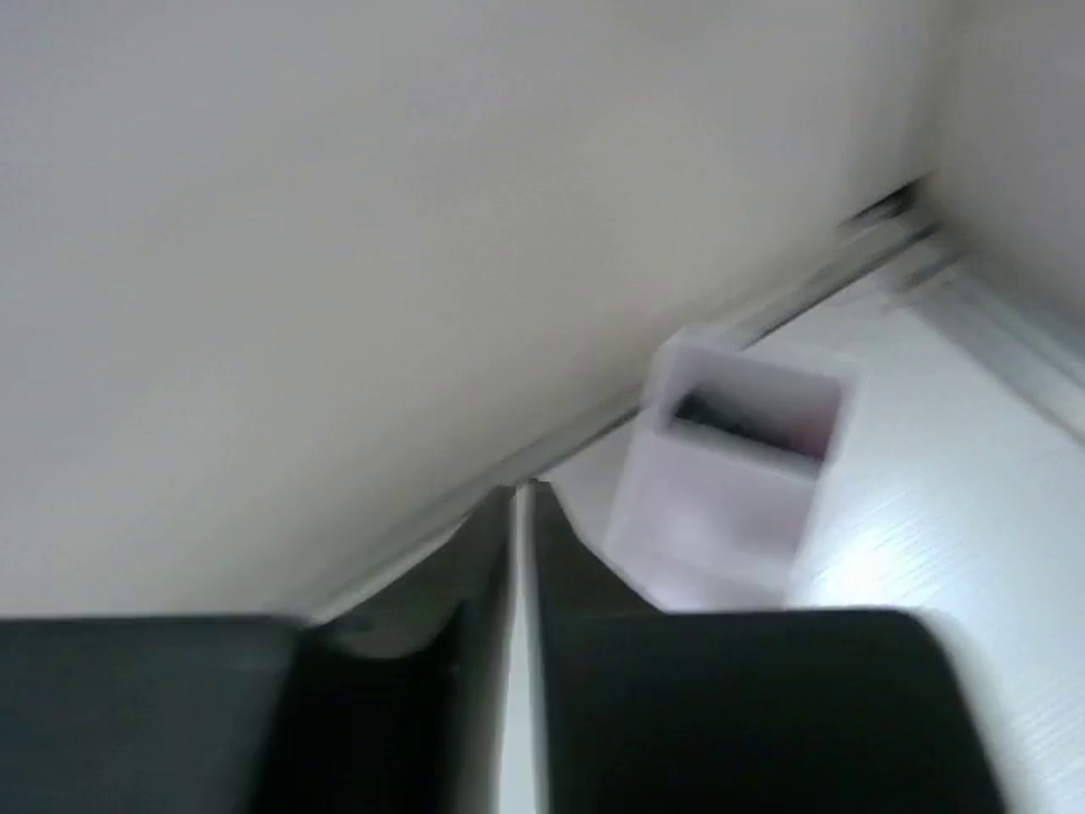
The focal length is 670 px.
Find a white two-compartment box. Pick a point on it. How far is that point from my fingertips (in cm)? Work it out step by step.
Where the fingertips would meet: at (522, 498), depth ~ 14.9 cm
White two-compartment box: at (714, 504), depth ~ 36.2 cm
Ahead = object depth - fingertip depth = 36.2 - 14.9 = 21.3 cm
Right of the fingertips ~ 9.6 cm
Down from the fingertips ~ 3.1 cm
Straight-line distance = sqrt(ahead**2 + right**2 + down**2) = sqrt(21.3**2 + 9.6**2 + 3.1**2) = 23.6 cm
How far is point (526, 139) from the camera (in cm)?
31.4
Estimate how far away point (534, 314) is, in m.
0.408
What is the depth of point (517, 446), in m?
0.505
